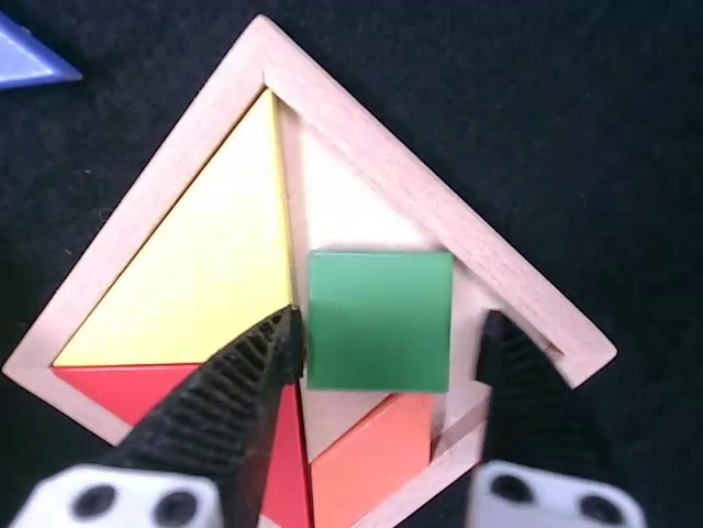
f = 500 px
Question: Would a finger opening of 5 centimeters be wide enough for the green square?
Answer: yes

Question: In the wrist camera image, does the yellow triangle need to be moved right or left to be at the green square?
Answer: right

